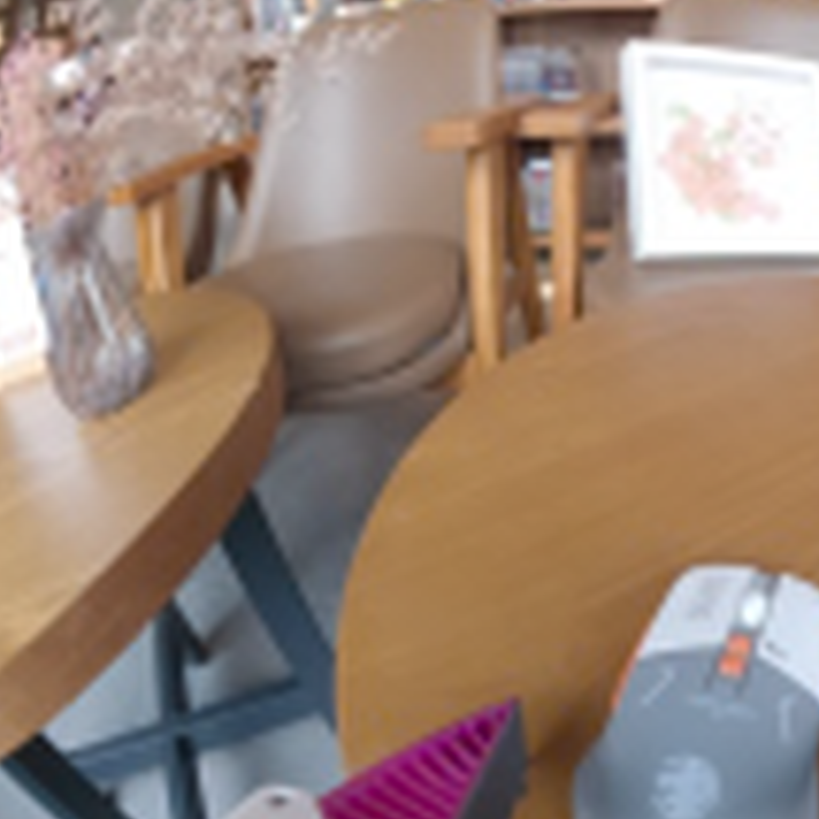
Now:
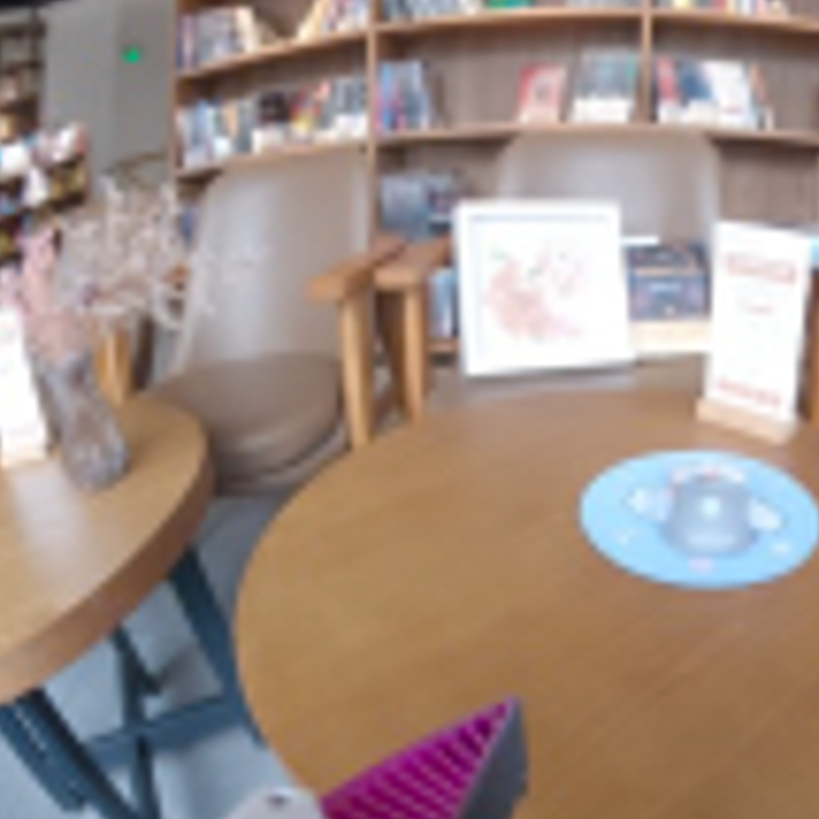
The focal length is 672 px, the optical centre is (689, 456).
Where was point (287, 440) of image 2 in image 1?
[387, 338]
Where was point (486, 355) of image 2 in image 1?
[663, 233]
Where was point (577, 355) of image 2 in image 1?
[776, 241]
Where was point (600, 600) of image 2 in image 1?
out of view
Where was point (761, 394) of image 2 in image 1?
out of view
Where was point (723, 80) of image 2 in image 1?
out of view
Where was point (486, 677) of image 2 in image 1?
out of view
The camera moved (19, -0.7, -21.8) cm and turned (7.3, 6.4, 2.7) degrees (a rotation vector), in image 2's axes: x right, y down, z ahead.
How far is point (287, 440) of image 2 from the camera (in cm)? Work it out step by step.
Same point in image 1: (387, 338)
Lens distortion: too large to triangulate
Depth ≈ 88.0 cm
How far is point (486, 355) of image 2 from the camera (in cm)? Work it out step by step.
Same point in image 1: (663, 233)
Lens distortion: too large to triangulate
Depth ≈ 102.6 cm
